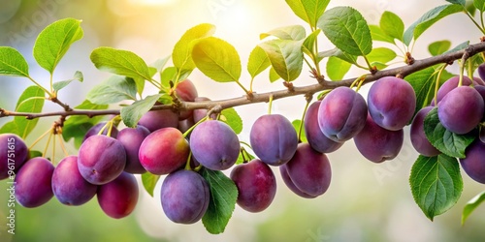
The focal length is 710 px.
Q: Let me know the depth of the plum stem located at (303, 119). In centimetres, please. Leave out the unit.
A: 65.0
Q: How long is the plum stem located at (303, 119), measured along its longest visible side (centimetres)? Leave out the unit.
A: 4.4
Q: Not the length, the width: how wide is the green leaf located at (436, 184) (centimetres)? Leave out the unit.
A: 4.6
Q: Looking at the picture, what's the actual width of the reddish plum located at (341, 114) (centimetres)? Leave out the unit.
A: 3.9
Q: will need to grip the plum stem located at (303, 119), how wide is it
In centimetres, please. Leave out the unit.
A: 0.2
